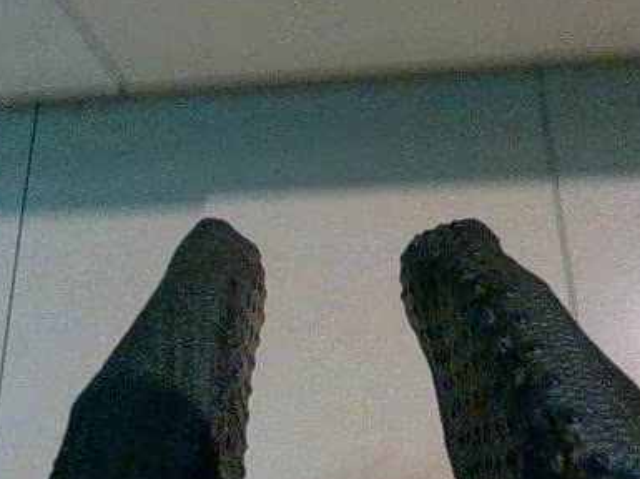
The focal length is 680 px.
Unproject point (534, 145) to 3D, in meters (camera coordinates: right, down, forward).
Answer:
(0.218, -0.097, 0.684)

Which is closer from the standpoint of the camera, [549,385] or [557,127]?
[549,385]

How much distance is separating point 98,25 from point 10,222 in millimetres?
267

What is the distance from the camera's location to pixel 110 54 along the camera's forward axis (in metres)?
0.62

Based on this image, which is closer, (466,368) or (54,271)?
(466,368)

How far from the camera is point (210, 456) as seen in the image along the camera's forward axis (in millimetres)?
63

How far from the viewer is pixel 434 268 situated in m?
0.09

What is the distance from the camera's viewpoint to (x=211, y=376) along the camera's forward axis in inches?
2.64

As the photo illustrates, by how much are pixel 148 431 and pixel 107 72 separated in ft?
2.18

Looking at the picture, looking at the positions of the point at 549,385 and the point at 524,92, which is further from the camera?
the point at 524,92

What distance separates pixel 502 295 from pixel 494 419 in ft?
0.04

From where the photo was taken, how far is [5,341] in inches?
27.02

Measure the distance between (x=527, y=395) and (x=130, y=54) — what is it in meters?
0.63

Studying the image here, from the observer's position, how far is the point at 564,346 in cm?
6.9

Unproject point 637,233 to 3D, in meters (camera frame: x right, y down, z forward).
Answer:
(0.306, -0.006, 0.656)

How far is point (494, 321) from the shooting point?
0.07 meters

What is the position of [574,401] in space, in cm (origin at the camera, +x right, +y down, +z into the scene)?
(2.3, 1.5, 6.3)

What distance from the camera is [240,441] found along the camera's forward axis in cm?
7.5

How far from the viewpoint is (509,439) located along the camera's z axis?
0.07 meters
